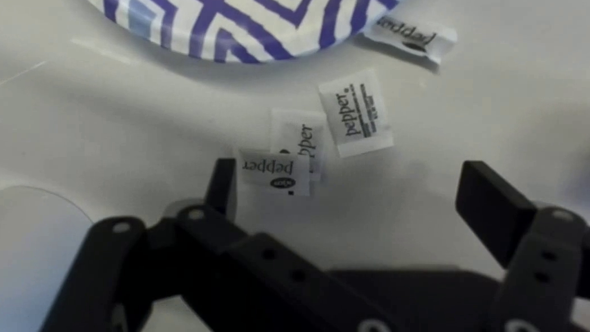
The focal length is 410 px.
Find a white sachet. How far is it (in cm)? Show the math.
Location: (352, 98)
Edge pixels: (328, 121), (384, 106)
Size in pixels = sqrt((384 - 328)**2 + (121 - 106)**2) = 58 px
True size ~ 2.6 cm
Distance = focal length * true size / size in pixels = 410 * 2.6 / 58 = 18.4 cm
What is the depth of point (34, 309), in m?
0.177
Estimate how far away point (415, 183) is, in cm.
20.1
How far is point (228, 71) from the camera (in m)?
0.186
